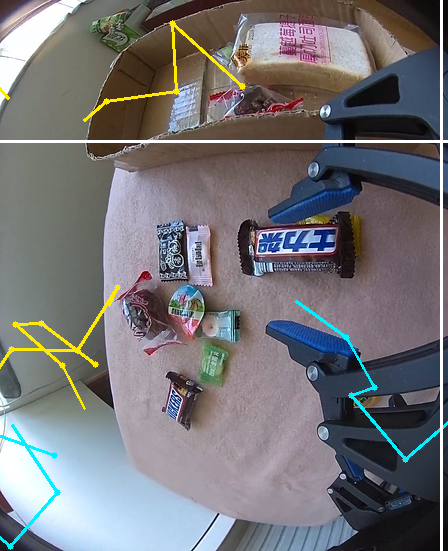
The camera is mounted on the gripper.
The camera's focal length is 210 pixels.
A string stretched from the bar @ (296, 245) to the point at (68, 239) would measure six hundred three millimetres.
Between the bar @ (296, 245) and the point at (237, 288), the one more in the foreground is the bar @ (296, 245).
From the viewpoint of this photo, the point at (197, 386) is one hundred eighty-nine millimetres away.
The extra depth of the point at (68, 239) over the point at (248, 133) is three hundred eighty-six millimetres.
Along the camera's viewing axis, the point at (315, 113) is sixty-nine millimetres out.
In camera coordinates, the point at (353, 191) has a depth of sixty-two millimetres.
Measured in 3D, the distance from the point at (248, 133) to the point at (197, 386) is two hundred fifteen millimetres.
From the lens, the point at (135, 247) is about two hundred two millimetres away.
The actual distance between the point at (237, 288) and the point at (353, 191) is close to one hundred seventeen millimetres.
